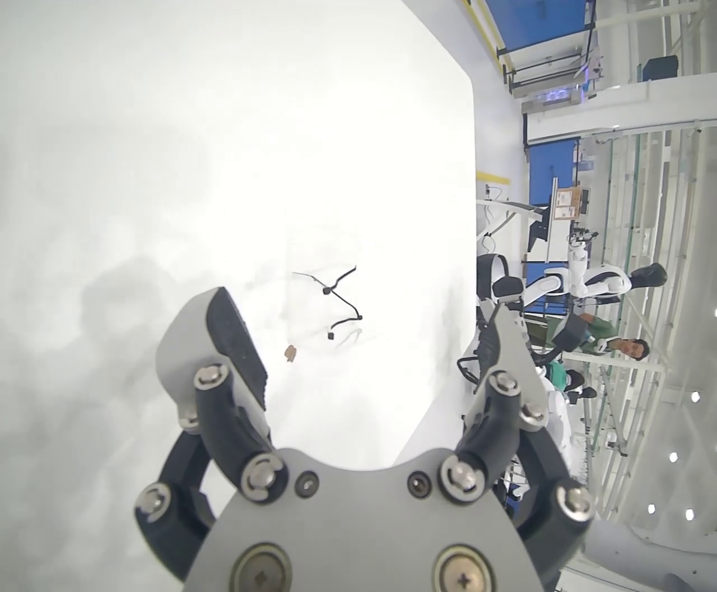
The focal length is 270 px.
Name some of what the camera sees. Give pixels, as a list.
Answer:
- zip tie (327, 291)

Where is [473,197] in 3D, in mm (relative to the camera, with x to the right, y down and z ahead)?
(246, -221, 599)

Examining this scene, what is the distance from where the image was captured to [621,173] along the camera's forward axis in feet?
14.067

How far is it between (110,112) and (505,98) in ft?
15.657

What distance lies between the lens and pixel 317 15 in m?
0.202

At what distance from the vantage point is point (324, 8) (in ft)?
0.676

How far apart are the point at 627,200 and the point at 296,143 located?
6400 mm

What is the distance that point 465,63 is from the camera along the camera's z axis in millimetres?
2329

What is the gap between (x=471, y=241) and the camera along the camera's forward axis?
0.610m

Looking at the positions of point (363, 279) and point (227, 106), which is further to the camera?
point (363, 279)

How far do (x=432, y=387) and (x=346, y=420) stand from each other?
248 millimetres

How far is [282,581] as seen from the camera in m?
0.043

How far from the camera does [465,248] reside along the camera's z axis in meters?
0.571

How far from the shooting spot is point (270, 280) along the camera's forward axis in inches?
7.58

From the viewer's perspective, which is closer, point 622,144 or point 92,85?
point 92,85

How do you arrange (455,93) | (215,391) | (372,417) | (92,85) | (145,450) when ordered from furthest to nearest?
(455,93) → (372,417) → (145,450) → (92,85) → (215,391)

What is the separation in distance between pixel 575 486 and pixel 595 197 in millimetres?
6321

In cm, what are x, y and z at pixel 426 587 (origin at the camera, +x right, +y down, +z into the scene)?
(1.0, 5.0, 4.2)
